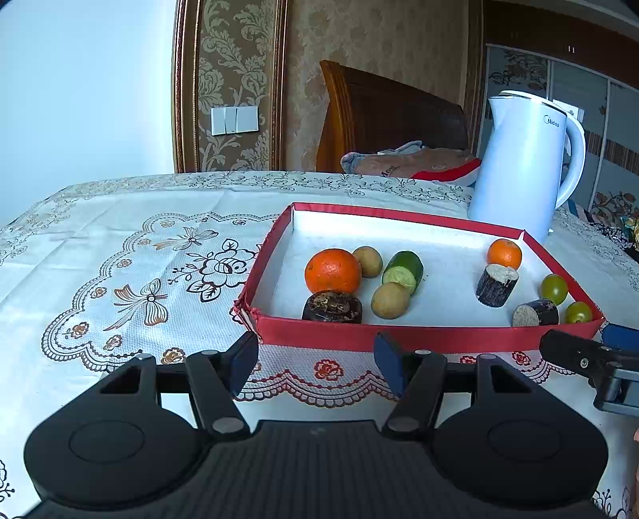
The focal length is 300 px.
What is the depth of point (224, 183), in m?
0.529
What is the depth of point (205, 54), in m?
0.684
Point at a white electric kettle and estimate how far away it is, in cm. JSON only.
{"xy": [518, 190], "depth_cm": 35.8}
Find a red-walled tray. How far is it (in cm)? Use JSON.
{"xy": [451, 247], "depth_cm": 33.9}
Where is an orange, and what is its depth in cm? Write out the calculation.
Pixel: (334, 269)
Edges: (305, 270), (361, 271)
Apparent size = √((361 - 305)² + (271 - 270)²) = 56 px
Actual size ≈ 4.3 cm
Depth = focal length · actual size / apparent size = 300 · 4.3 / 56 = 23.0 cm
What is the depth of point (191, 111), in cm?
74.0
